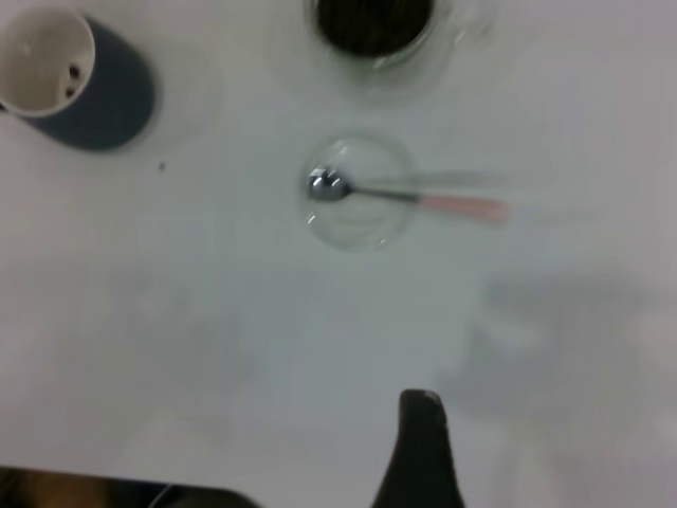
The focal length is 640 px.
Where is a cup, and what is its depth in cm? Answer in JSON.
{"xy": [88, 115], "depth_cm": 43.9}
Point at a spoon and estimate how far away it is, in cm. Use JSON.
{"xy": [330, 184], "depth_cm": 48.4}
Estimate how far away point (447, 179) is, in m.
0.47
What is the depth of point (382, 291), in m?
0.47
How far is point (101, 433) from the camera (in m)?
0.50
